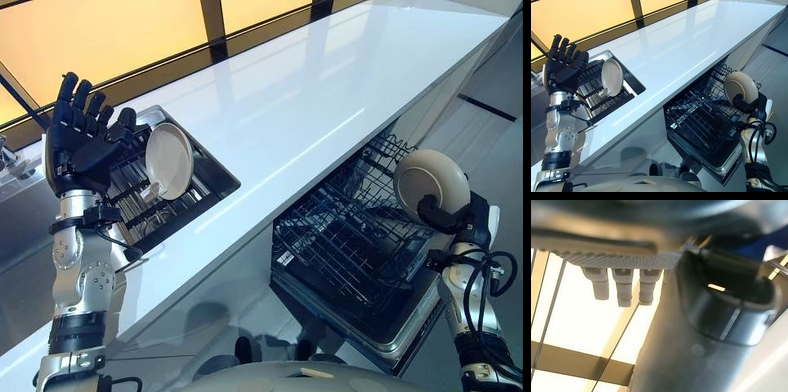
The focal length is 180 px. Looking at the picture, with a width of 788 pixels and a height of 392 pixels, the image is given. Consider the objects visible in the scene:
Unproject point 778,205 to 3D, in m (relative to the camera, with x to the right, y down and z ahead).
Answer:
(0.027, -0.020, 0.047)

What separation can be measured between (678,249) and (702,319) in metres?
0.03

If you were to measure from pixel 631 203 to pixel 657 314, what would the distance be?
0.101ft

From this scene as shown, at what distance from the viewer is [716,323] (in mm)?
48

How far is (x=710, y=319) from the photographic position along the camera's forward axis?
0.158ft

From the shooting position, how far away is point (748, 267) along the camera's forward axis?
0.05 meters

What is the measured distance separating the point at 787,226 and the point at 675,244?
0.03m

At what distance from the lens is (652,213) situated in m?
0.05

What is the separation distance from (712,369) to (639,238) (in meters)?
0.04

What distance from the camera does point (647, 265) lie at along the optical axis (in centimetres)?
8.4

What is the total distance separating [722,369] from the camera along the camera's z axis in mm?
52

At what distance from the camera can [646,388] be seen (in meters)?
0.06

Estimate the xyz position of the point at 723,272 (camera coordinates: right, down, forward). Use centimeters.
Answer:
(1.7, -0.6, 5.3)

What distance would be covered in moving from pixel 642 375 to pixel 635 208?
0.05 metres

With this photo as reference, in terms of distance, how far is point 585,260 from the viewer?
81 mm

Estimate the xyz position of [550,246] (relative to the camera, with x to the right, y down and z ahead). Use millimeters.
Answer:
(-36, -16, 62)

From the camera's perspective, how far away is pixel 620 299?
157 millimetres
